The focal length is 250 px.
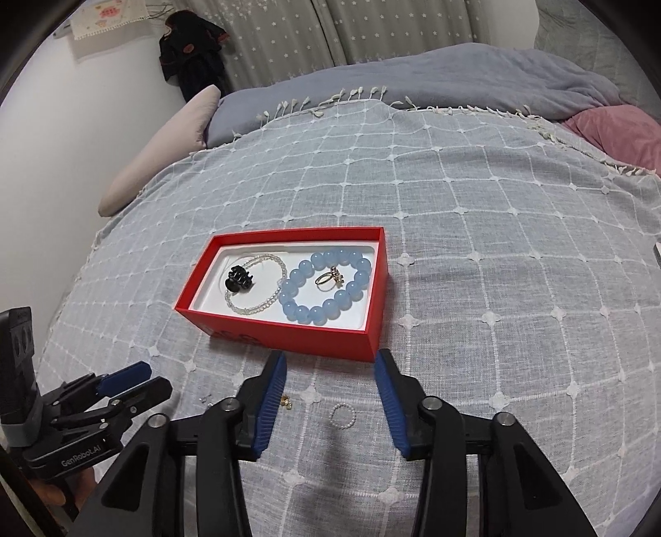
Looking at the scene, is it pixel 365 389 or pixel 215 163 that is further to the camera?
pixel 215 163

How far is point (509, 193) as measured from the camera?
25.1 centimetres

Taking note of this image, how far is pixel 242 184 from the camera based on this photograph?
434mm

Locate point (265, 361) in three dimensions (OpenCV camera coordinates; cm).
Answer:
(-6.0, 6.3, 21.9)

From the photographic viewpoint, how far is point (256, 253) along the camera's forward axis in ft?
0.798

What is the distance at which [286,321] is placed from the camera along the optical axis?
19.3 cm

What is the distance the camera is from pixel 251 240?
24.0 centimetres

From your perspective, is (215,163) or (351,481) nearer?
(351,481)

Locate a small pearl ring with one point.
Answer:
(342, 416)

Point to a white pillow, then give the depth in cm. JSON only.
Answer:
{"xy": [165, 152], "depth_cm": 64.6}

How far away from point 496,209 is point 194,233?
1.475 feet

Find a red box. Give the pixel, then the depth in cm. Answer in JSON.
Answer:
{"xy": [288, 338], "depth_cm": 18.5}

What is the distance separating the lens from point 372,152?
385mm

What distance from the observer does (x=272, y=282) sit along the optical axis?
0.712 ft

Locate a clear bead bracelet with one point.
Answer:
(256,284)

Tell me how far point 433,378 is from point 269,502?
160 millimetres

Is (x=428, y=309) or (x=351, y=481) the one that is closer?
(x=351, y=481)

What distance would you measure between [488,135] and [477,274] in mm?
334

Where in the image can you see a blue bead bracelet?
(326, 284)

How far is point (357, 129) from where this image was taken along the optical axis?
466 millimetres

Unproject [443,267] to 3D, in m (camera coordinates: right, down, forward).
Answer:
(0.105, -0.022, 0.223)
